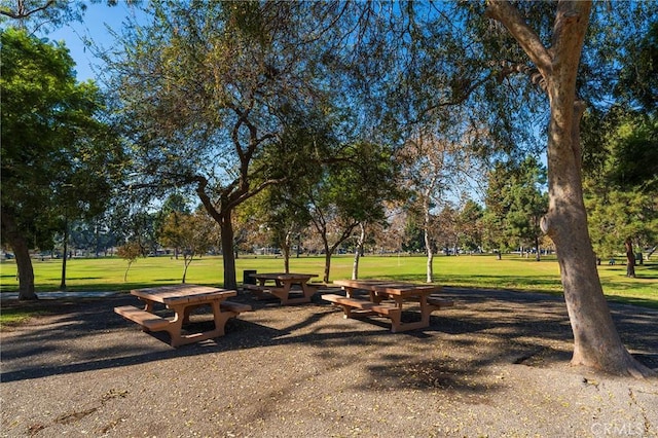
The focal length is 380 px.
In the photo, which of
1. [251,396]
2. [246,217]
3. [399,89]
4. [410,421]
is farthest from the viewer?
[246,217]

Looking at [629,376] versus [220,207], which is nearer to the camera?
[629,376]

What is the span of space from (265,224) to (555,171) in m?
14.3

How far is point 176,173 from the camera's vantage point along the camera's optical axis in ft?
32.1

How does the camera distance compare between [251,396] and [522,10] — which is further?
[522,10]

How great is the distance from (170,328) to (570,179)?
601cm

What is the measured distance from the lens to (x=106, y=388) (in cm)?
421

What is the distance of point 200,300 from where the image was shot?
240 inches

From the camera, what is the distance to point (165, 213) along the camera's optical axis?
11648 millimetres

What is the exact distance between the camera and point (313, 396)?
388 centimetres

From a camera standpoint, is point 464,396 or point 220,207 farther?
point 220,207

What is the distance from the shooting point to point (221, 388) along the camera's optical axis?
4.16m

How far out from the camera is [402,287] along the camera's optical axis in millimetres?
7098

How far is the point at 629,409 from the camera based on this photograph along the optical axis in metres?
3.45

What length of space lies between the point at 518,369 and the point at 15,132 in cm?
1252

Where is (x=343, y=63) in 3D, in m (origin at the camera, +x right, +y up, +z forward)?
(0.30, 3.17, 7.67)

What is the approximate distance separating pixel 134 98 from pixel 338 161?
16.7ft

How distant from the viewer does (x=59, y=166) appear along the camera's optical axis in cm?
945

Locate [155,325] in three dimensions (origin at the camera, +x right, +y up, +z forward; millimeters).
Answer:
(-2591, -1592, 5633)

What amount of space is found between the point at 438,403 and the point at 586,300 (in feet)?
7.65

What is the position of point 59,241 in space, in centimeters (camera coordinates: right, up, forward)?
(-1790, -147, 2497)

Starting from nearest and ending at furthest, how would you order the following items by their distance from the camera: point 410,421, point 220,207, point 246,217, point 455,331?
point 410,421, point 455,331, point 220,207, point 246,217

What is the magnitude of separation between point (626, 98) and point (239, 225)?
752 inches
